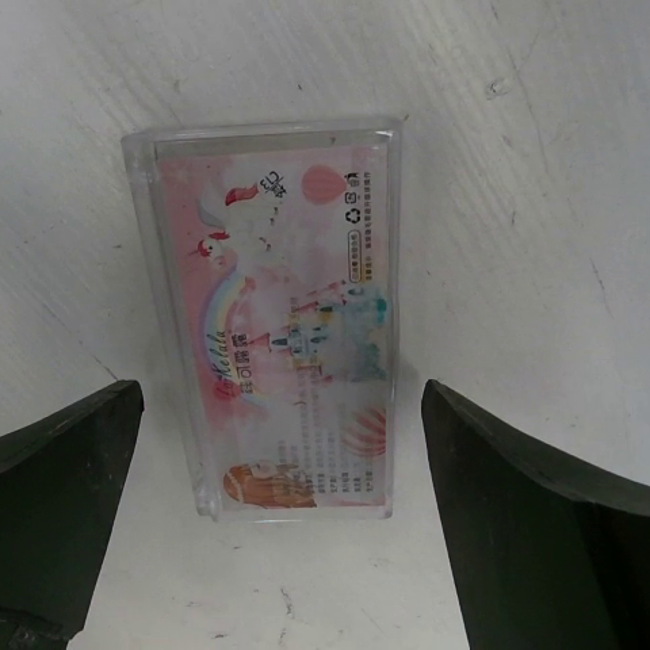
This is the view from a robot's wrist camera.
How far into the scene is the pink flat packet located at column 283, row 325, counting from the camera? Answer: 134 mm.
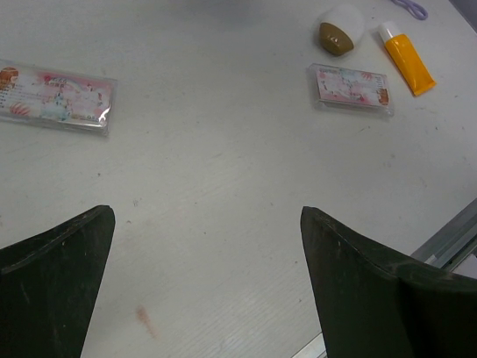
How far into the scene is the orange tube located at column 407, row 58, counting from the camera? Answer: 491 mm.
